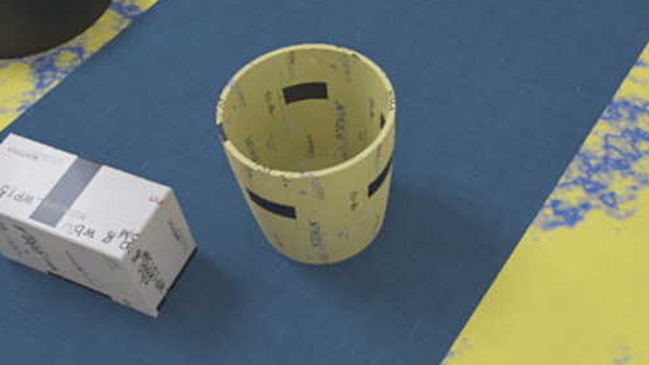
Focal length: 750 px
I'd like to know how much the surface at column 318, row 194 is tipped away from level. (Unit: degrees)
88 degrees
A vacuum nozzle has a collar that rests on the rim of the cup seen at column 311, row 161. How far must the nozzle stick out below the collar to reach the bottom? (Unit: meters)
0.069 m
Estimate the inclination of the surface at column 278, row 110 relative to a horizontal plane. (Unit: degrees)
85 degrees
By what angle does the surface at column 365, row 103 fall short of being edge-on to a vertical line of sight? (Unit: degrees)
4 degrees
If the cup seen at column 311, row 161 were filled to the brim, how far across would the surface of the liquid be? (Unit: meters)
0.069 m
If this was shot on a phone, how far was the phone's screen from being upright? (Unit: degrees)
53 degrees
